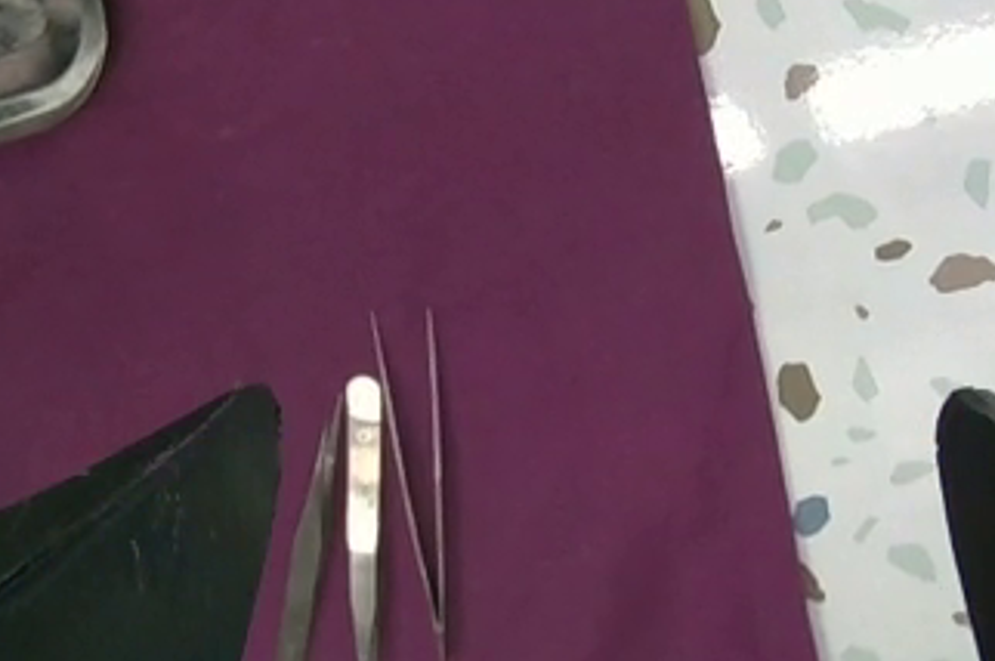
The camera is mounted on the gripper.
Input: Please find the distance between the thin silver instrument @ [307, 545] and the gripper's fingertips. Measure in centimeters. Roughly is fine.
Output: 28 cm
